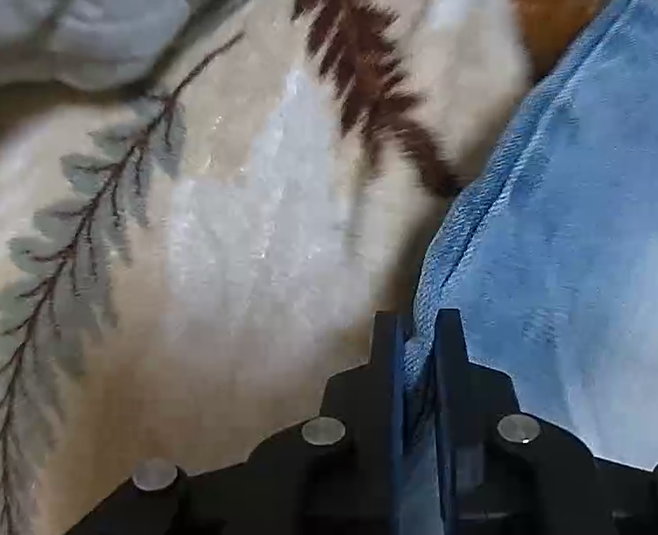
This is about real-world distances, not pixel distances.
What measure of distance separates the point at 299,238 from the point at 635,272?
0.105m

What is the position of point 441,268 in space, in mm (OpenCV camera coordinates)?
(26, 0, 123)

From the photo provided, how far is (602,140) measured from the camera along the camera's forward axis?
5.31 inches

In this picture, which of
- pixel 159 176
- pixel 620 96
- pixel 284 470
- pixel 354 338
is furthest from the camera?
pixel 159 176

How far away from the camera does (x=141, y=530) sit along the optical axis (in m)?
0.064

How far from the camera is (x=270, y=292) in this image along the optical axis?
173 mm

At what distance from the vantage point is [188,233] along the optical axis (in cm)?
18.4

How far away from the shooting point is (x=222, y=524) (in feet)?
0.233

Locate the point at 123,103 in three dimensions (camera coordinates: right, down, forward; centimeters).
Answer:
(-8.7, -6.4, 20.4)

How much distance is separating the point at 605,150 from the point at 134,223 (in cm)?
16.1

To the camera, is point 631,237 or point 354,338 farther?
point 354,338

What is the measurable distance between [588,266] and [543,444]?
0.083 m

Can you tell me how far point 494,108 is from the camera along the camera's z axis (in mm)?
171

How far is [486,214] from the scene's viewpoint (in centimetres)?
12.8

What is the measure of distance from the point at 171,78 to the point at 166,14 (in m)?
0.034

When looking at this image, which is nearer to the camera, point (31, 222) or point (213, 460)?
point (213, 460)

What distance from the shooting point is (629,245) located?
0.457 feet

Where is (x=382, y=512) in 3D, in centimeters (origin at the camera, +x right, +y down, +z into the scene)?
(0.6, 3.5, 7.0)

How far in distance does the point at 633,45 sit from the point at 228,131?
140 millimetres

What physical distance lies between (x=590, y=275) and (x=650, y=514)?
90mm

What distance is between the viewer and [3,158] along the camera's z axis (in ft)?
0.704

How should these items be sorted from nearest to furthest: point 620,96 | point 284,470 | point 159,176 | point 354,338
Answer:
point 284,470
point 620,96
point 354,338
point 159,176
